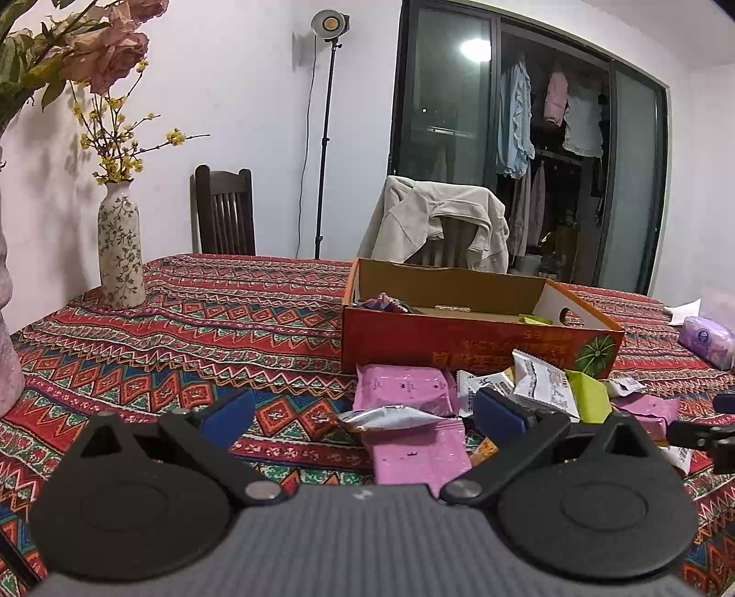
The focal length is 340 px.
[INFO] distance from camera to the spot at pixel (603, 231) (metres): 2.2
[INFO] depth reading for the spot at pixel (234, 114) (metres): 1.0
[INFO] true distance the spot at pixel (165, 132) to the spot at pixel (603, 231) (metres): 2.8
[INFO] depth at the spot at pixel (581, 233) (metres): 3.4
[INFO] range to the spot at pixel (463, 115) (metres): 1.9
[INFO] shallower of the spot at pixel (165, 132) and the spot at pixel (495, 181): spot at pixel (165, 132)
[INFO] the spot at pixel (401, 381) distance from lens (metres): 0.3
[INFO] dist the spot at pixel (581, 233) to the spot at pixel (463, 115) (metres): 2.5
